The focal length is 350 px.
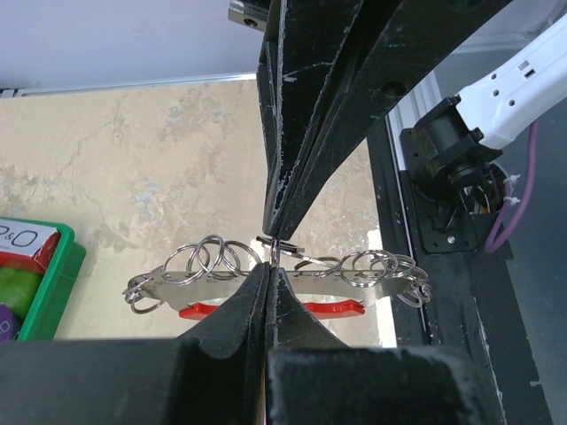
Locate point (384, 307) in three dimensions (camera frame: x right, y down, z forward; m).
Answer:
(0.122, 0.118, 0.439)

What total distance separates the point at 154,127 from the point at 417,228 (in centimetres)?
44.8

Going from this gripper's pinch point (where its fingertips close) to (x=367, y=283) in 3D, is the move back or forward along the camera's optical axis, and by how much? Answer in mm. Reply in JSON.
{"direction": "forward", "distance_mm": 21}

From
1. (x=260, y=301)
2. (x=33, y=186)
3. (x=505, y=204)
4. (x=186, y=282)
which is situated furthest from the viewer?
(x=33, y=186)

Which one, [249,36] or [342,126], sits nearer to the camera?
[342,126]

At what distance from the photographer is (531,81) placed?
307 millimetres

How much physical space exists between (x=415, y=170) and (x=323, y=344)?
471mm

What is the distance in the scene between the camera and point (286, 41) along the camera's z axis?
9.4 cm

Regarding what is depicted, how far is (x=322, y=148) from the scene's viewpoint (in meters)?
0.12

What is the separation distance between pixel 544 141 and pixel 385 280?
0.50 metres

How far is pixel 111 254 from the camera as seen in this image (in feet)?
1.61

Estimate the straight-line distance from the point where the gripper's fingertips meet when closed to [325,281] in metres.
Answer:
0.03

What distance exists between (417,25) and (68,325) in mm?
527

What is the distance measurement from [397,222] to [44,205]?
0.53 meters

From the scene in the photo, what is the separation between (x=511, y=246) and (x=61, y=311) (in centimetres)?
60.3

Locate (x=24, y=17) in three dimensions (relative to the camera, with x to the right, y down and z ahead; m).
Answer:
(-0.426, -0.319, 0.551)

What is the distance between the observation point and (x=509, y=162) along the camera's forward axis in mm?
505

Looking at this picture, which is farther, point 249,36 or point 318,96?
point 249,36

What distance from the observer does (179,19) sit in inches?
22.07

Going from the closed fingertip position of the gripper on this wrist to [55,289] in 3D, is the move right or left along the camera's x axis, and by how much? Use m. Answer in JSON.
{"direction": "left", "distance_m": 0.289}

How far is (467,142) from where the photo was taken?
13.77 inches

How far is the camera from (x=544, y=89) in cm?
30.2

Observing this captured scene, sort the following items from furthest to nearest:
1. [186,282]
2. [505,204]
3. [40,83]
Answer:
[40,83]
[505,204]
[186,282]

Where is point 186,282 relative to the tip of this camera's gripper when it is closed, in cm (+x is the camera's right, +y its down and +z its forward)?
(-4.0, 0.8, 1.5)

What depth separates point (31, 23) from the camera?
22.08 inches

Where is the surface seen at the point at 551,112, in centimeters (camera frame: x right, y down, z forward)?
(40.9, -16.1, 53.2)

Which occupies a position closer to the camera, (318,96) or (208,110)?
(318,96)
